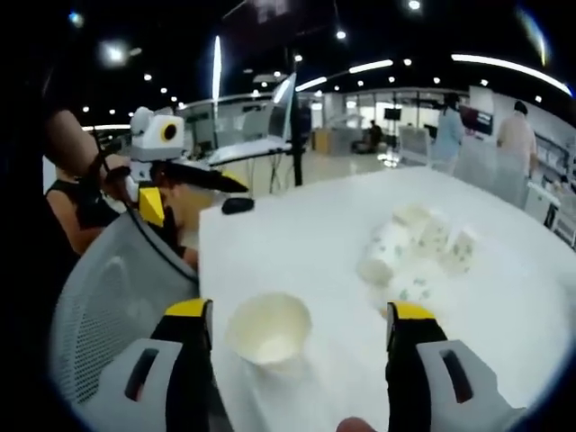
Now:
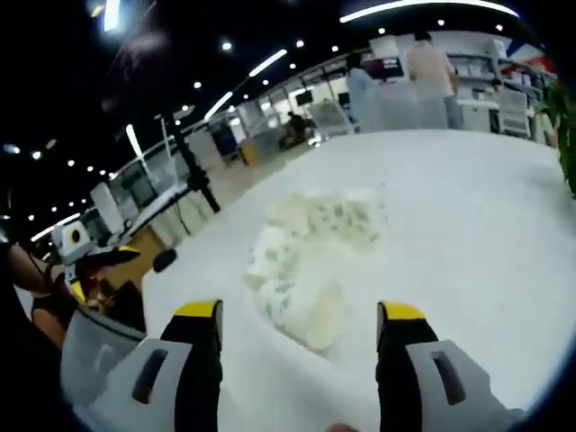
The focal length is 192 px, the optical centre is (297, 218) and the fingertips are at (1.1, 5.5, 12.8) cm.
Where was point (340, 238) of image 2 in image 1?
[437, 259]
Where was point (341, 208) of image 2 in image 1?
[448, 235]
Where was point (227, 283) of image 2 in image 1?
[326, 260]
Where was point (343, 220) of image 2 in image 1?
[446, 245]
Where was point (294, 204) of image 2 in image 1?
[420, 215]
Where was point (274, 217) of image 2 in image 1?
[404, 218]
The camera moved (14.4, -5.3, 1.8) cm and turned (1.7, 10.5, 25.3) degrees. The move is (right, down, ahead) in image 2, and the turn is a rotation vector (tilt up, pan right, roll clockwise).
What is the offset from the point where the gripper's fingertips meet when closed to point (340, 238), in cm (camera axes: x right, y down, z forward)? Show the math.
Match in image 1: (437, 259)
Lens distortion: too large to triangulate
Depth by eye: about 30.3 cm
Right of the camera: about 7.0 cm
Down from the camera: about 3.2 cm
Offset = (right, down, depth) - fingertips = (7.0, 3.2, 30.3) - (1.1, 5.5, 12.8) = (5.9, -2.3, 17.5) cm
Would closing now pinch that exact spot? no
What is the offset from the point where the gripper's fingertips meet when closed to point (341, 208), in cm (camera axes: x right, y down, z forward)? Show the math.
Match in image 1: (448, 235)
Lens distortion: too large to triangulate
Depth by eye: about 27.5 cm
Right of the camera: about 6.5 cm
Down from the camera: about -1.6 cm
Offset = (right, down, depth) - fingertips = (6.5, -1.6, 27.5) - (1.1, 5.5, 12.8) = (5.4, -7.1, 14.7) cm
Would closing now pinch that exact spot? no
